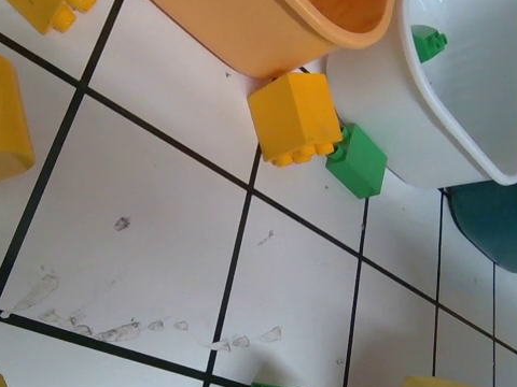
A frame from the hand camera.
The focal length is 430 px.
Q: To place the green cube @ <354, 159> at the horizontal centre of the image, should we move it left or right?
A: left
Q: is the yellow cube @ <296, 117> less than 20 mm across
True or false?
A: false
